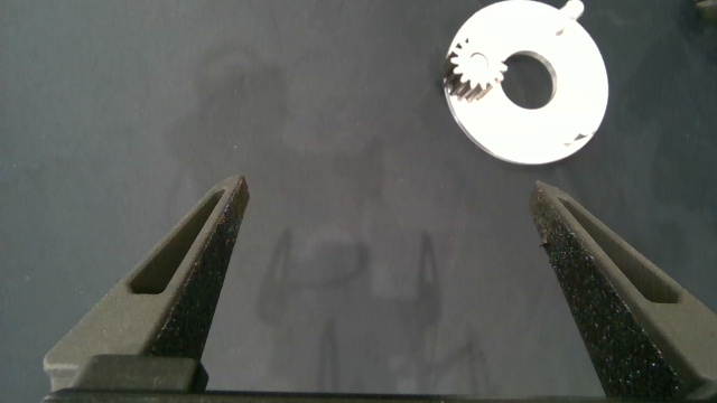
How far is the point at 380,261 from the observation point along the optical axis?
10.71 inches

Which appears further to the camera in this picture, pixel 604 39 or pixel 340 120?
pixel 604 39

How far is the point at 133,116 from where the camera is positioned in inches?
10.43

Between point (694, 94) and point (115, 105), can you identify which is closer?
point (115, 105)

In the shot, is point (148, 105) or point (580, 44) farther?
point (580, 44)

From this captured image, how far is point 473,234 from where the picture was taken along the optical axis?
28.2 centimetres

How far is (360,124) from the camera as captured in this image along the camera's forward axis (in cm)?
28.2

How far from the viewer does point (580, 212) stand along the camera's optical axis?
106 mm

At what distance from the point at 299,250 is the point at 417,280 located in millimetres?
91

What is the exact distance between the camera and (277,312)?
0.260 metres

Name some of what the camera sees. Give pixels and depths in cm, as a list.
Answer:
- gear [478, 75]: 26.4 cm

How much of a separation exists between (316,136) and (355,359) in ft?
0.551

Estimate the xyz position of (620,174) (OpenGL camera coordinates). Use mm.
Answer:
(219, 23, -302)

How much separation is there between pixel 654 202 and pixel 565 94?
0.387ft

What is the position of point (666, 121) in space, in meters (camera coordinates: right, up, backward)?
(0.267, 0.070, -0.312)

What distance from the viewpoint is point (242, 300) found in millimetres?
259

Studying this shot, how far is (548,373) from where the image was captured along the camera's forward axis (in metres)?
0.275

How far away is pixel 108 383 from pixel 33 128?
28.6 centimetres
